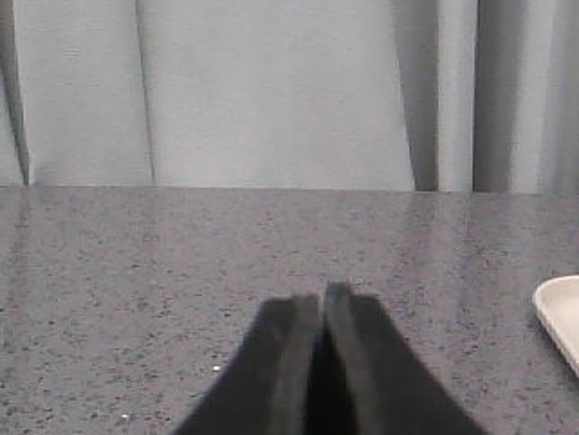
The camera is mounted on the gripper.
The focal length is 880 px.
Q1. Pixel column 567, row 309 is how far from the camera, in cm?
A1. 43.7 centimetres.

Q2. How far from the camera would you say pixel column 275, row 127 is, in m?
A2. 0.639 metres.

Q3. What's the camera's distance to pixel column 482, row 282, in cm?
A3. 48.1 centimetres.

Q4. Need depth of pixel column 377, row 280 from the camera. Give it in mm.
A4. 480 millimetres.

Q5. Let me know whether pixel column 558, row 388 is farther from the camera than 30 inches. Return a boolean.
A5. False

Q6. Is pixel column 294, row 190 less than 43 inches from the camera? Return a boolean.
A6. True

